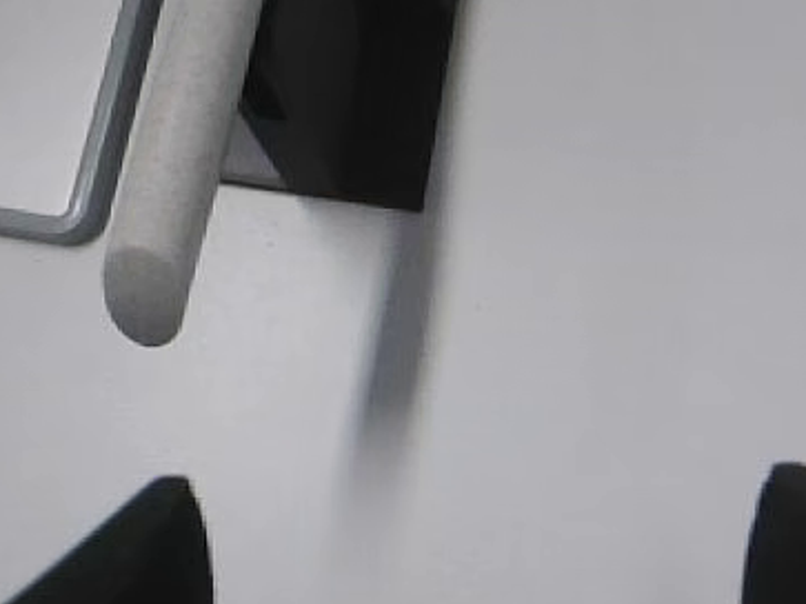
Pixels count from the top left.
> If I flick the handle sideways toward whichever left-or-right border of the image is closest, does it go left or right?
left
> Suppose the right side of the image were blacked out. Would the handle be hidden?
no
